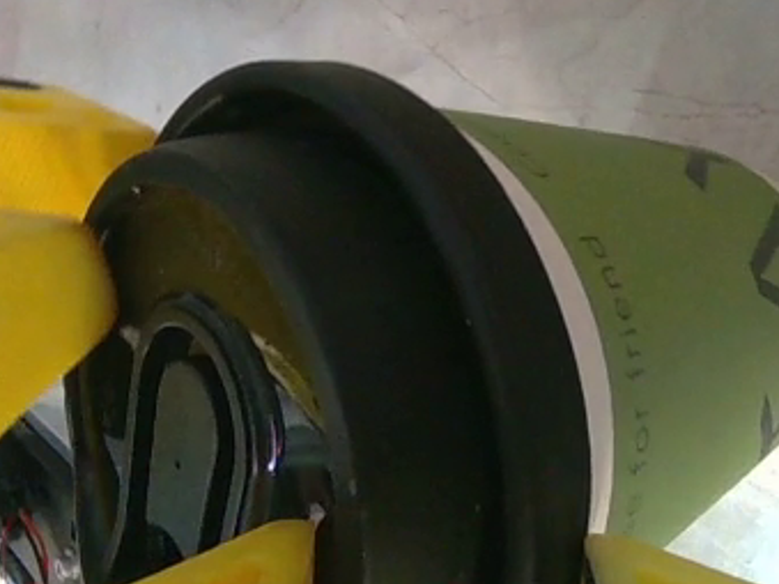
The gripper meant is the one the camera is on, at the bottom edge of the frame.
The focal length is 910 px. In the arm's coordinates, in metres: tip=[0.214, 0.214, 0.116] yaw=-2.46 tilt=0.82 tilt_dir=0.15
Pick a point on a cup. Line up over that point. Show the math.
Cup: at (679, 329)
Going straight down, the gripper lands at: (452, 580)
Error right in the picture ≈ 0.003 m
Error up in the picture ≈ 0.022 m
Picture right, in the arm's axes = (cos(yaw), sin(yaw)) = (cos(-2.46), sin(-2.46)) = (-0.777, -0.630)
Picture up, in the arm's axes = (-sin(yaw), cos(yaw)) = (0.630, -0.777)
Move = error right * picture right + error up * picture up = 0.003 * (-0.777, -0.630) + 0.022 * (0.630, -0.777) = (0.012, -0.019) m
Goal = tip + move = (0.214, 0.214) + (0.012, -0.019) = (0.226, 0.195) m
Distance to move = sqrt(0.012^2 + (-0.019)^2) = 0.022 m
Lined up to begin with (within 0.02 m)? 0.022 >= 0.02, so no
